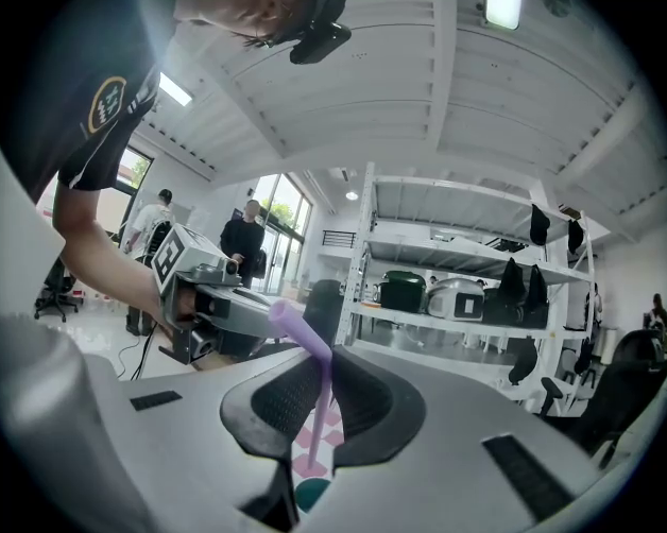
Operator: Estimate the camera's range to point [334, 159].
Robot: 174.4 centimeters
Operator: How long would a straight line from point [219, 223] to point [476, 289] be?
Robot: 412.8 centimeters
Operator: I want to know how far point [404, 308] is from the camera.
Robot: 93.5 centimeters
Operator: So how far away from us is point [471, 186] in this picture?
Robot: 76.7 centimeters
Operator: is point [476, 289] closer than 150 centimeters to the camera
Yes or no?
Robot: Yes
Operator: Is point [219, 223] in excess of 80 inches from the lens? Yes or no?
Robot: Yes
